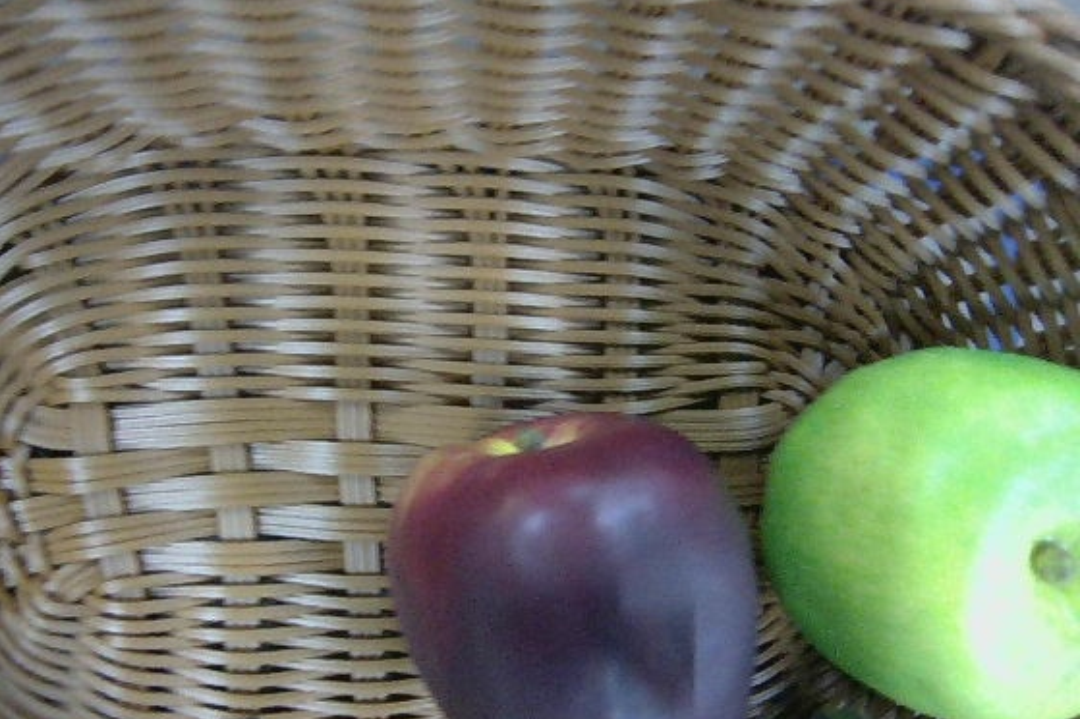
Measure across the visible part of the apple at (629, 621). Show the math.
Real size ≈ 6.8 cm
Opposite edges: (417, 666), (755, 595)
Size in the image = sqrt((755 - 417)^2 + (666 - 595)^2) = 345 px
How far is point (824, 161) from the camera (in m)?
0.213
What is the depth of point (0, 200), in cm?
20.3
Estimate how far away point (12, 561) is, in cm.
21.6
